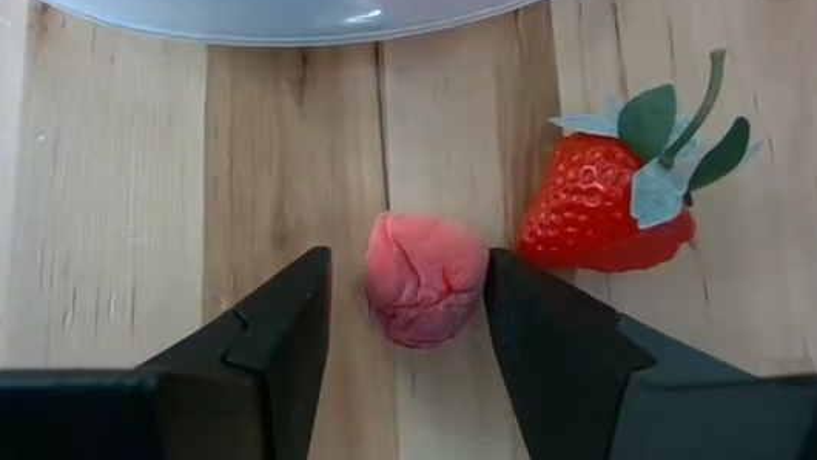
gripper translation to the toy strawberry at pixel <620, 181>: 0.039 metres to the right, 0.023 metres up, 0.004 metres back
